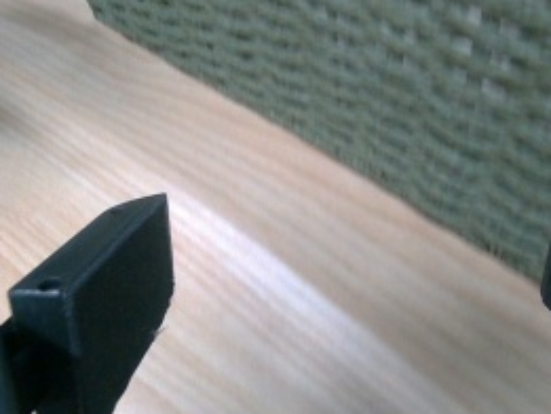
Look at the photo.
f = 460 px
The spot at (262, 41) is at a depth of 0.180 metres.
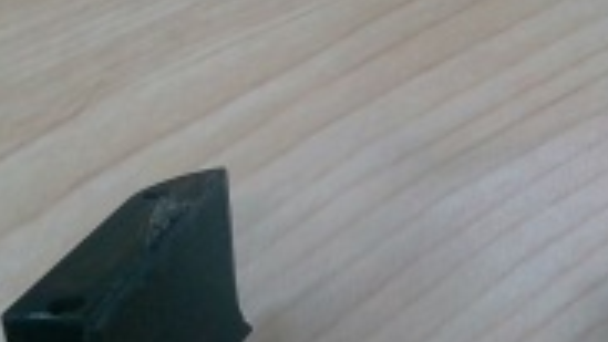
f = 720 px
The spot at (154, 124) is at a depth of 0.130 metres.
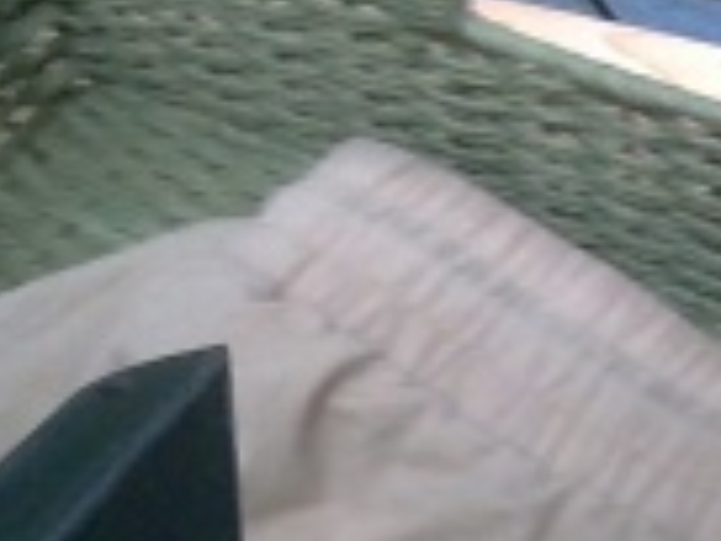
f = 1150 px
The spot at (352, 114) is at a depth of 0.304 metres.
